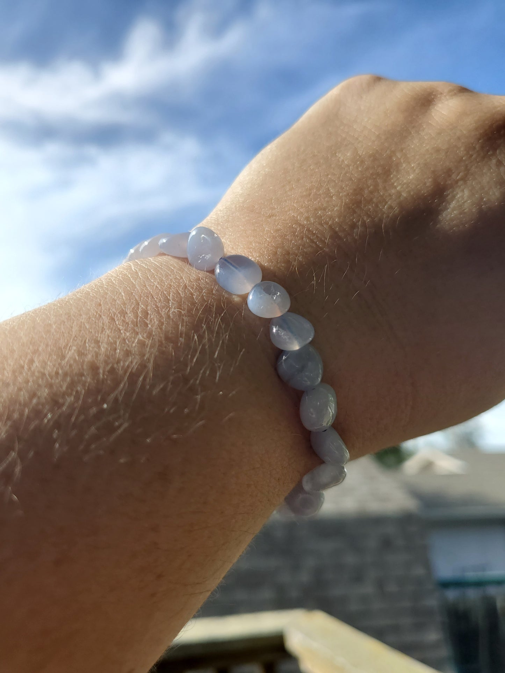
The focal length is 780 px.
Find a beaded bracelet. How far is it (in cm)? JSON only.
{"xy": [287, 362], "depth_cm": 15.1}
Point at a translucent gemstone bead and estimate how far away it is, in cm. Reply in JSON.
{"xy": [237, 274], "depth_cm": 15.6}
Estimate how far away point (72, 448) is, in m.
0.130
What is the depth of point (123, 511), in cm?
13.1
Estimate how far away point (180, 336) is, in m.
0.145
